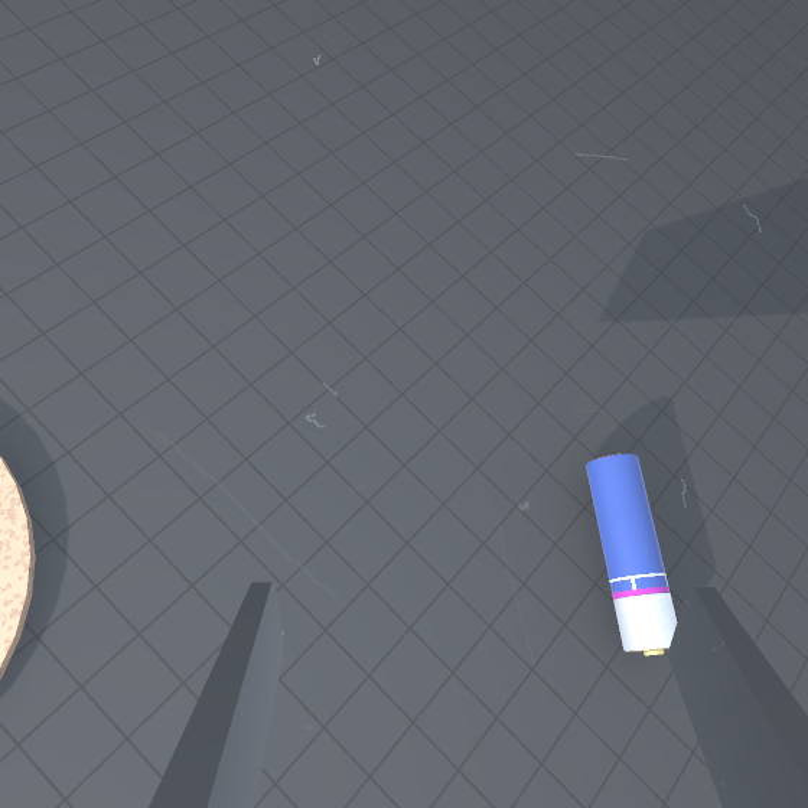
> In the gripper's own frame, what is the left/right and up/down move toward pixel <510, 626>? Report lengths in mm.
16 right, 57 down
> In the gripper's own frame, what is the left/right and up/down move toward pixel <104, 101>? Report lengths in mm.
104 left, 56 up
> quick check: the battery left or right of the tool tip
right
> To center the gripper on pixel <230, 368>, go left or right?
left
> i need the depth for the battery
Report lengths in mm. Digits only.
166
